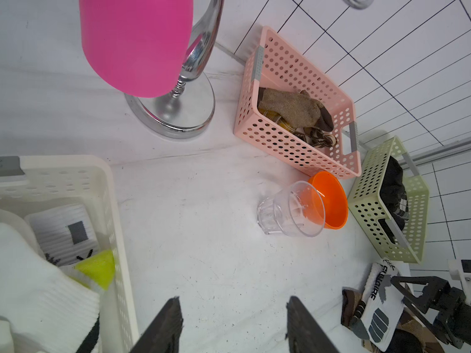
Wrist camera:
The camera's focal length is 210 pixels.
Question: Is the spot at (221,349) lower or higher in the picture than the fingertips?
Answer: lower

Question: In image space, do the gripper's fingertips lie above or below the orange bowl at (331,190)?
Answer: below

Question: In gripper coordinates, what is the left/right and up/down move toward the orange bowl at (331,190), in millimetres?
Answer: 227 right / 123 down

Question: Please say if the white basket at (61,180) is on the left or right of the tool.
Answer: left

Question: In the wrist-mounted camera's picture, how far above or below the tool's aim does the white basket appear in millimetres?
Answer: 3 up

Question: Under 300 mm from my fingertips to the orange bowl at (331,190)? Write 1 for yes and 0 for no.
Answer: 0

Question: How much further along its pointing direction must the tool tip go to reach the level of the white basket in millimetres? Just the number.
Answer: 118

